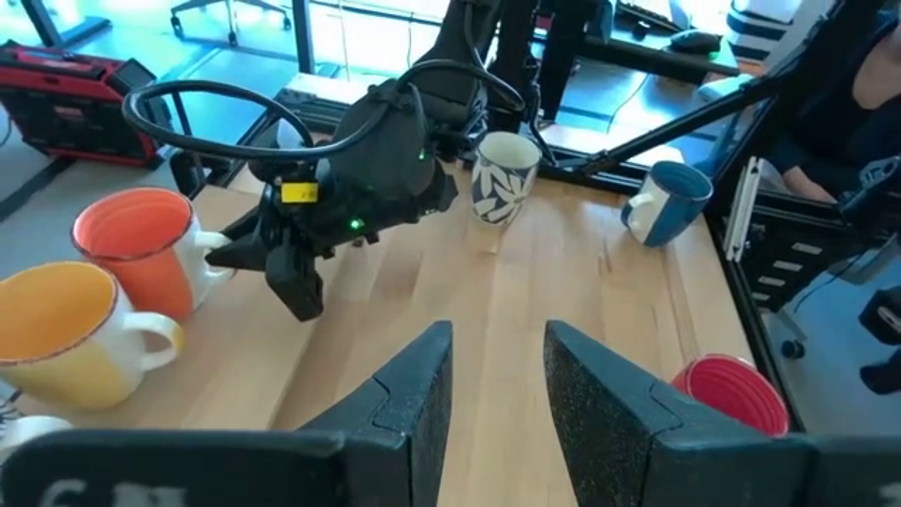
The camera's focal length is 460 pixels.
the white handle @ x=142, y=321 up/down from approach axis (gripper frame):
0.10 m down.
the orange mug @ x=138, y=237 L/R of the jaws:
Left.
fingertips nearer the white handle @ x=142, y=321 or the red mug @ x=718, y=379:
The white handle.
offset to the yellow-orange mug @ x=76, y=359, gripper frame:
0.26 m left / 0.11 m down / 0.16 m forward.
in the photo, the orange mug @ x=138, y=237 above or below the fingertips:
Above.
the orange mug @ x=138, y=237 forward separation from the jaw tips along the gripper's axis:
0.28 m.
